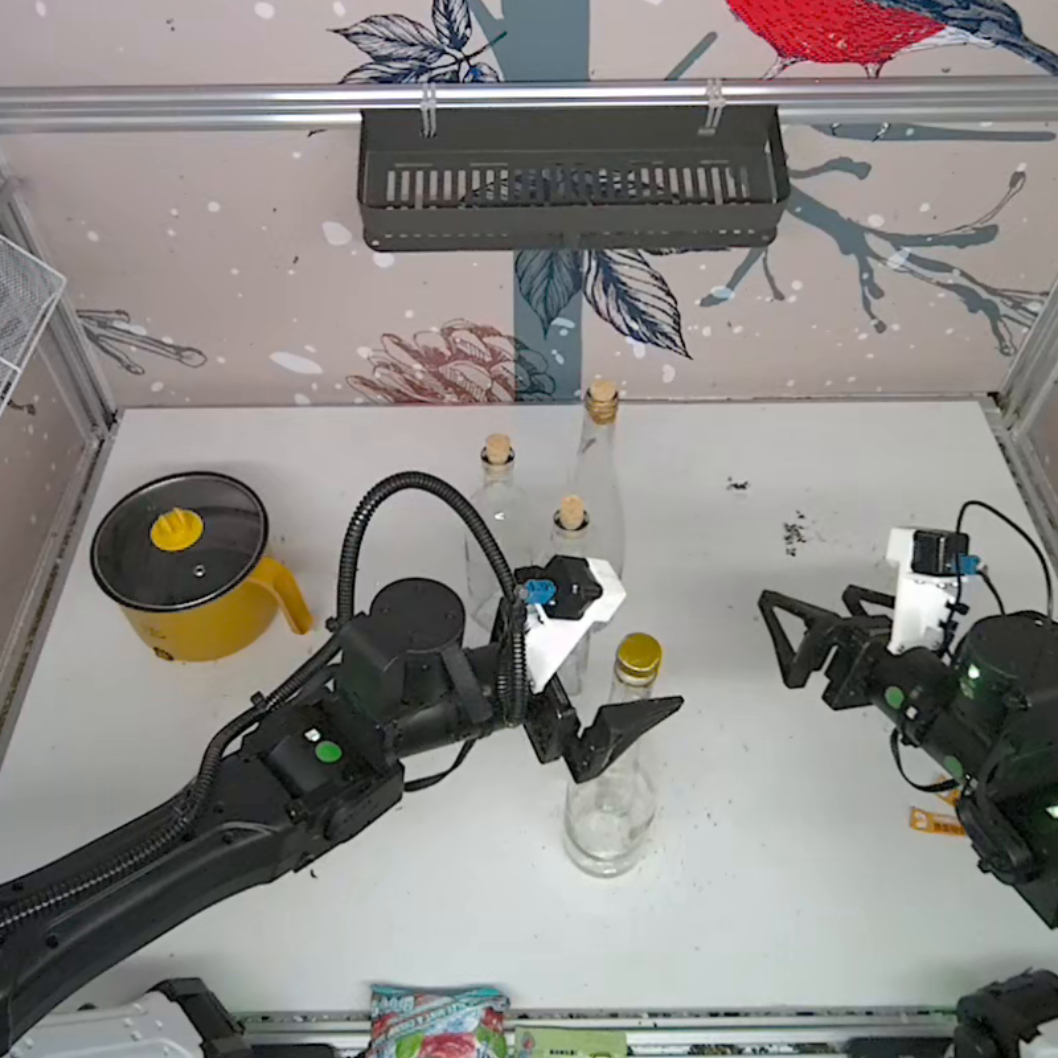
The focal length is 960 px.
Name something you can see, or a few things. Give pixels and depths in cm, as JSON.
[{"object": "black hanging wire shelf", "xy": [423, 188], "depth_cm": 94.9}, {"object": "yellow pot with glass lid", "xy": [189, 577], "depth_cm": 92.1}]
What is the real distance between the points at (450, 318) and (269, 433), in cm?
27.5
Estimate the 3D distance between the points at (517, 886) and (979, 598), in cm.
46.7
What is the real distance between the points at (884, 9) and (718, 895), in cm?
83.1
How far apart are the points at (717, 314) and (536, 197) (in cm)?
27.5
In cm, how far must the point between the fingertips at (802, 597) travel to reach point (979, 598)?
15.0
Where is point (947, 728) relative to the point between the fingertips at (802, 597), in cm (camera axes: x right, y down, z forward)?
5.6, 7.3, -14.1
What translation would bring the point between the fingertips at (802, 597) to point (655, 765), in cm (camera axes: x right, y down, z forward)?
-11.7, 14.6, 2.6
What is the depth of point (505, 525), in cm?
87.7
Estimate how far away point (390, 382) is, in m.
1.25
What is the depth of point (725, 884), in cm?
85.4
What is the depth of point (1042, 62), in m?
0.94
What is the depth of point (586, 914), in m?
0.84
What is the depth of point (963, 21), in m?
0.92
